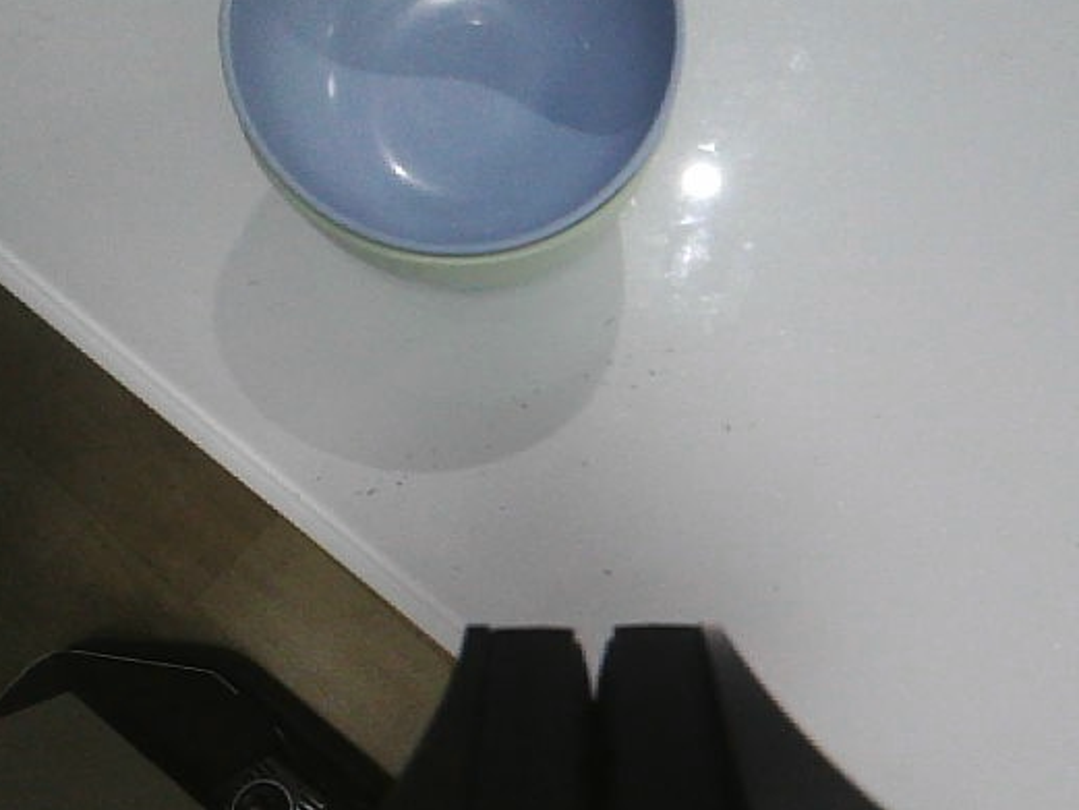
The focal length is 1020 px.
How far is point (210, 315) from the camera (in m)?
0.350
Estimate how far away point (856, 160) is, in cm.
37.9
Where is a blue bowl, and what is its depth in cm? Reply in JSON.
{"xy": [450, 104], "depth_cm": 35.8}
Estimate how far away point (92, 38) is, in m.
0.383
